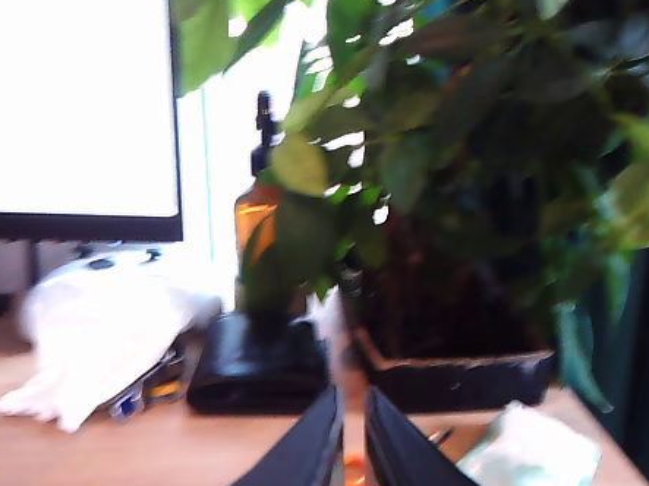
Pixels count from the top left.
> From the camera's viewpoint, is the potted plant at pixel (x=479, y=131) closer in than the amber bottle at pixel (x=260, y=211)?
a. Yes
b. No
a. Yes
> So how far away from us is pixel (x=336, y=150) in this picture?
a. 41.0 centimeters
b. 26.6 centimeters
a. 41.0 centimeters
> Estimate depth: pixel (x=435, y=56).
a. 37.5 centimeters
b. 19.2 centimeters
a. 37.5 centimeters
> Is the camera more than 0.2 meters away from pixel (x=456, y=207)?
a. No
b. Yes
b. Yes
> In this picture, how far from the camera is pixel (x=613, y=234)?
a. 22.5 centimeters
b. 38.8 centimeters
b. 38.8 centimeters
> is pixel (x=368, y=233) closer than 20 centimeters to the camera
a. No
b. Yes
a. No
